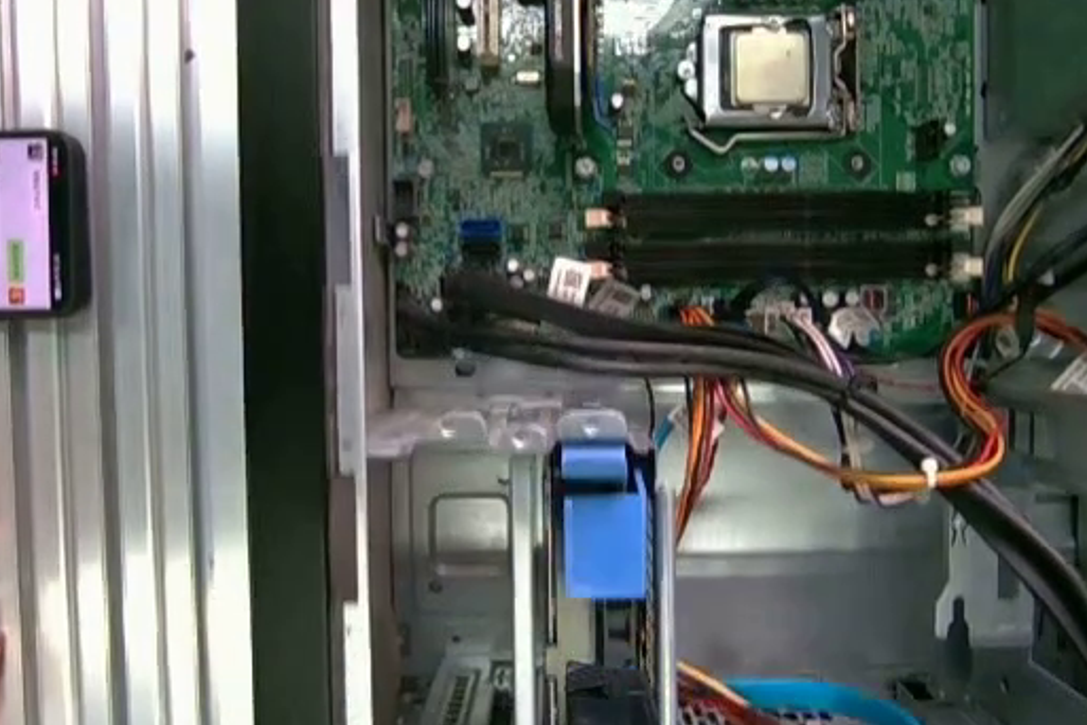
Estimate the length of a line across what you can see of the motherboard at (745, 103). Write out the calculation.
Actual span ≈ 24.5 cm
Opposite edges: (390, 103), (975, 103)
Apparent span = 975 − 390 = 585 px
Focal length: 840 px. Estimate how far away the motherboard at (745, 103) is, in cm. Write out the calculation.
Distance = focal length × actual span ÷ apparent span = 840 × 24.5 ÷ 585 = 35.2 cm
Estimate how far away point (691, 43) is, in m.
0.348
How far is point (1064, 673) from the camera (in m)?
0.297
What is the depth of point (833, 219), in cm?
34.5
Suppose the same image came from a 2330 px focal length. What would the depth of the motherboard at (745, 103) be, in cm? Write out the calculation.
Distance = focal length × actual span ÷ apparent span = 2330 × 24.5 ÷ 585 = 97.6 cm
